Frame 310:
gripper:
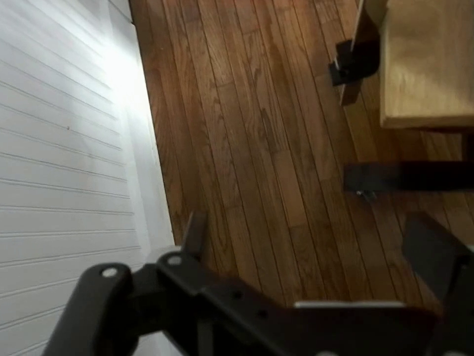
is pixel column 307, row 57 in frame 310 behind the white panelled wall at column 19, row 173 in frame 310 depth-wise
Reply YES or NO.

YES

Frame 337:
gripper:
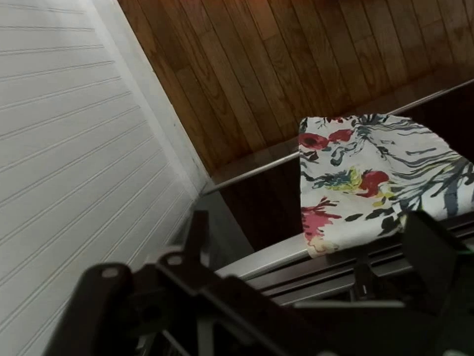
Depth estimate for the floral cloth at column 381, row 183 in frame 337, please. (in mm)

437

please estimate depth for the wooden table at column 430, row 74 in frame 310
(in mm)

232

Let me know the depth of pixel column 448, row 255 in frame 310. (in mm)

126

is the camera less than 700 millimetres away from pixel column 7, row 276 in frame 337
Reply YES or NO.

YES

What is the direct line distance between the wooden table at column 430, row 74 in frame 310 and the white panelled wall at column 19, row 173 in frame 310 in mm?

617

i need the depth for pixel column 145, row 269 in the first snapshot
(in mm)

119

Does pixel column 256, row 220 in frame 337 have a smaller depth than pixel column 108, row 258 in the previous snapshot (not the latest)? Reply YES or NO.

NO

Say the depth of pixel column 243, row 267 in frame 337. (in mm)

447

